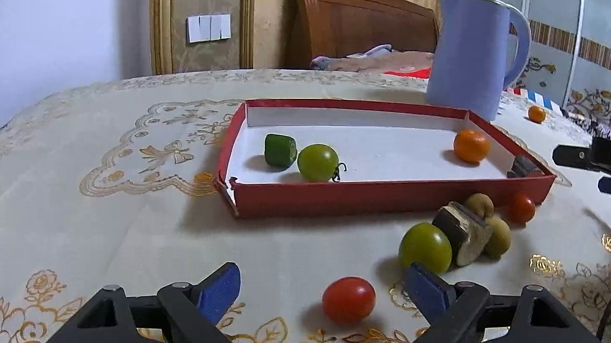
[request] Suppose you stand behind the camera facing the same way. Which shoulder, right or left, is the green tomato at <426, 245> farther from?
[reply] left
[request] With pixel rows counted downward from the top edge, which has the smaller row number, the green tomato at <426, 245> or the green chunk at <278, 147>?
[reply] the green chunk
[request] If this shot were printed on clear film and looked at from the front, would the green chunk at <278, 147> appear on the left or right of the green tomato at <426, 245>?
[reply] left
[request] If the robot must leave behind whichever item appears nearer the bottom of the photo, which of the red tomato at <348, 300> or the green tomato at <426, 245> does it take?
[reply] the green tomato
